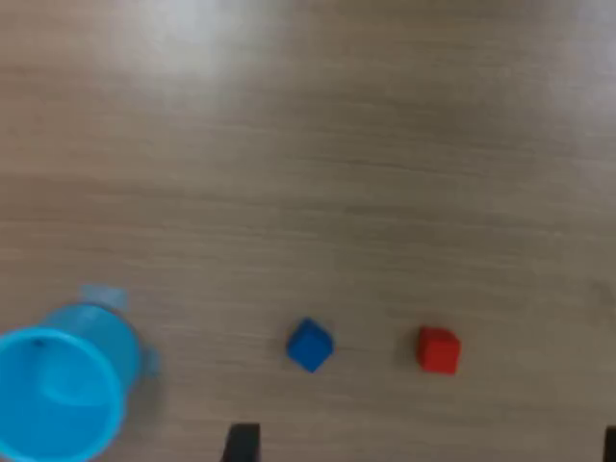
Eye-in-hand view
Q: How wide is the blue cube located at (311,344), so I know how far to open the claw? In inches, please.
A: About 1.2 inches.
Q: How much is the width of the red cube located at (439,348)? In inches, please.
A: About 1.2 inches.
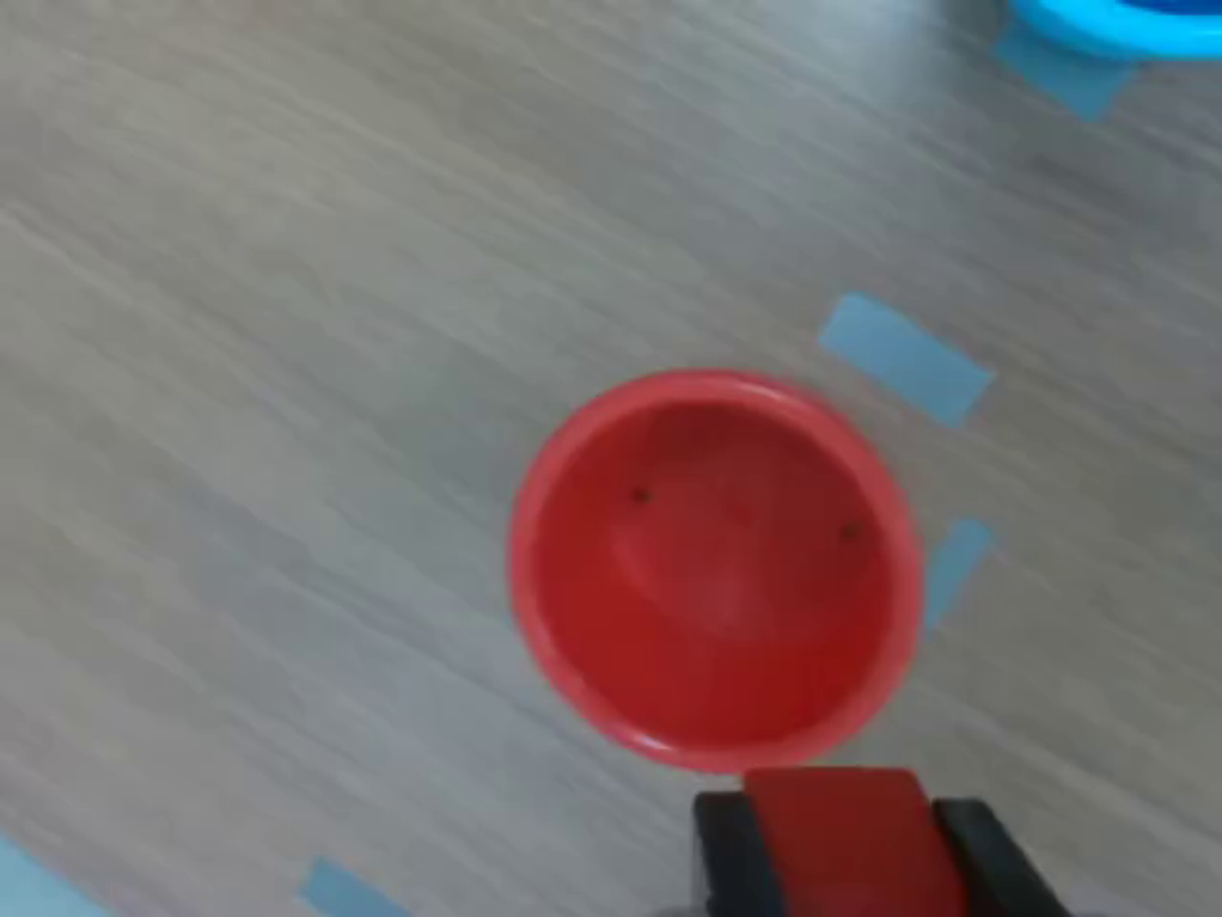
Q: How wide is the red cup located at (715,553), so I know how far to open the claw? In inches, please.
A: About 3.7 inches.
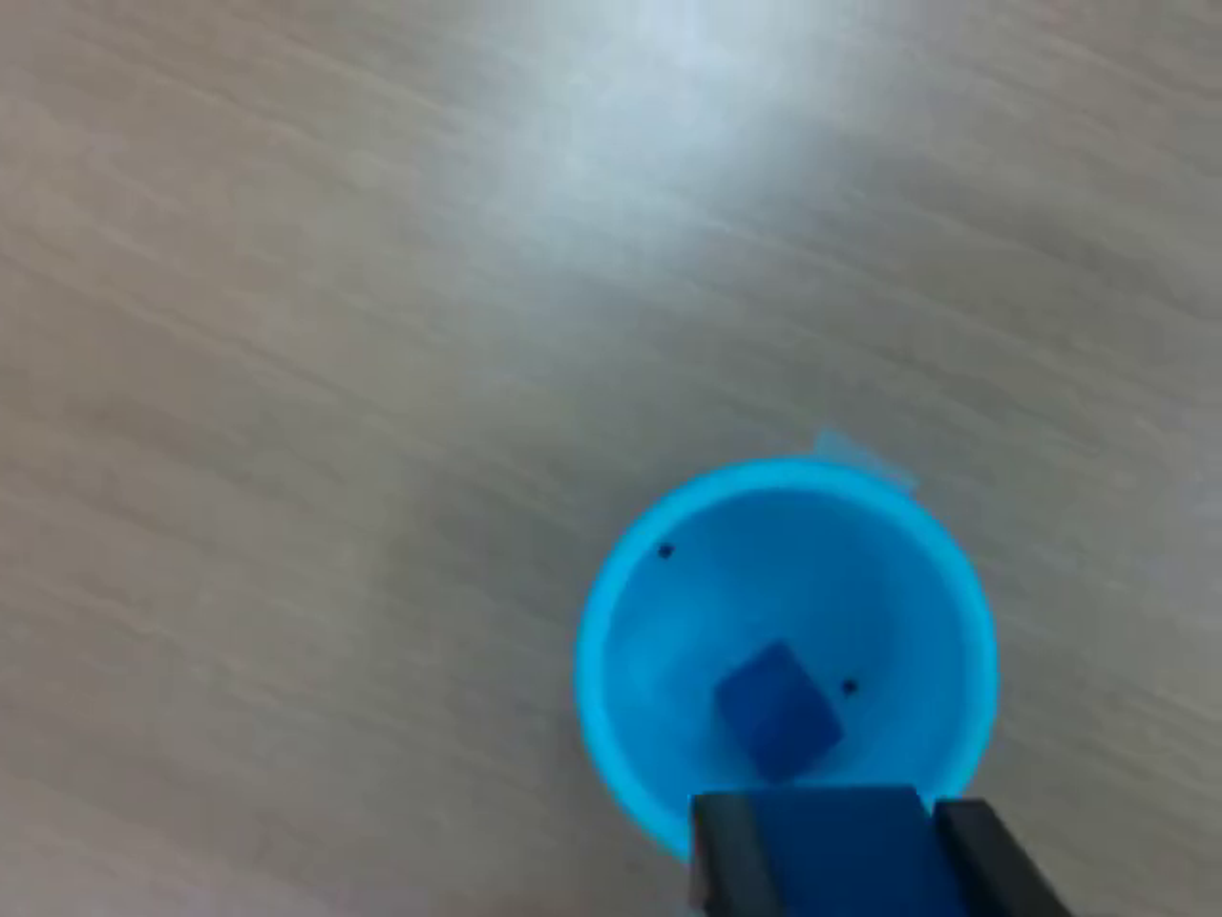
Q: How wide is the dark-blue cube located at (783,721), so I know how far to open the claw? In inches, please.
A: About 1.1 inches.
